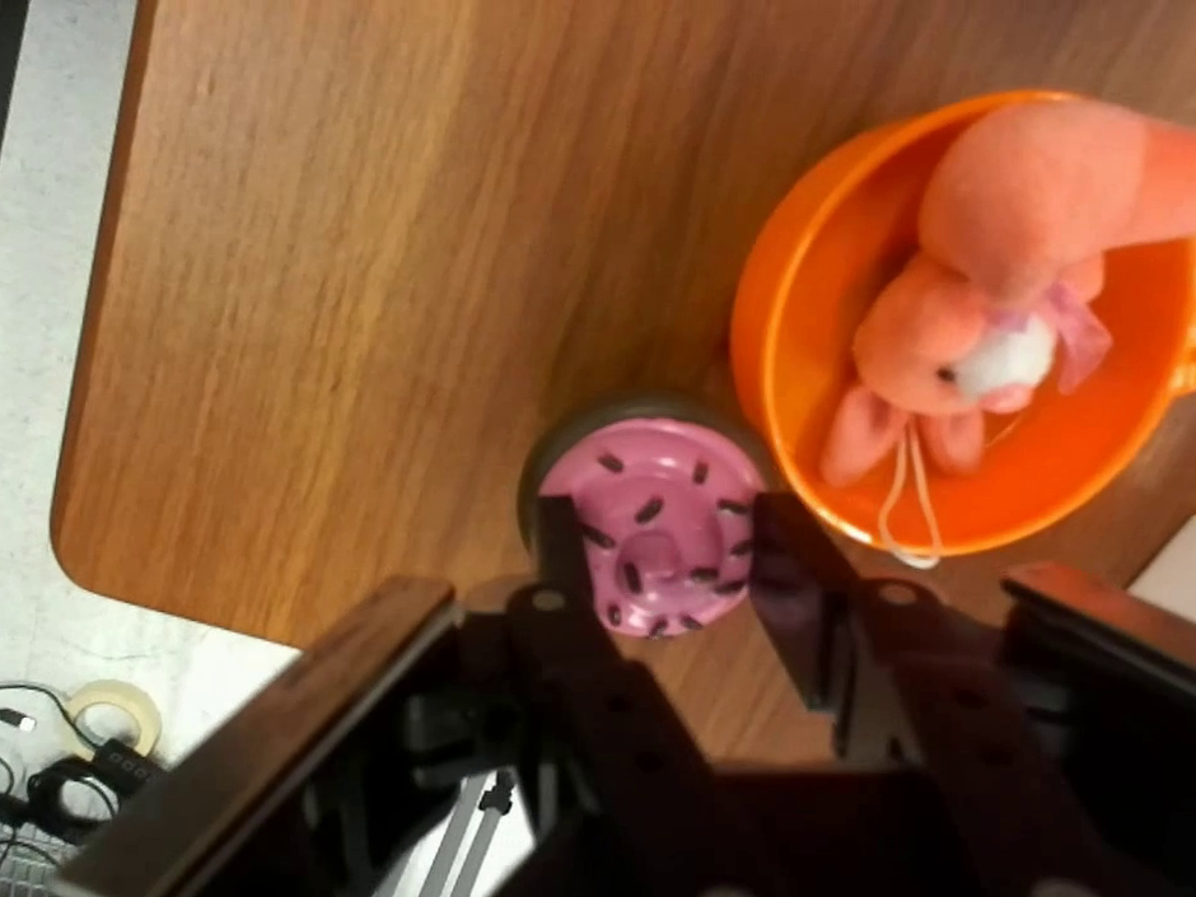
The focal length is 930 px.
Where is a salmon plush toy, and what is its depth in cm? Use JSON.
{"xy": [1068, 180], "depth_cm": 14.8}
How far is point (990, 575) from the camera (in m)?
0.228
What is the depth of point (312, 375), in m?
0.208
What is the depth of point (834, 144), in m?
0.191
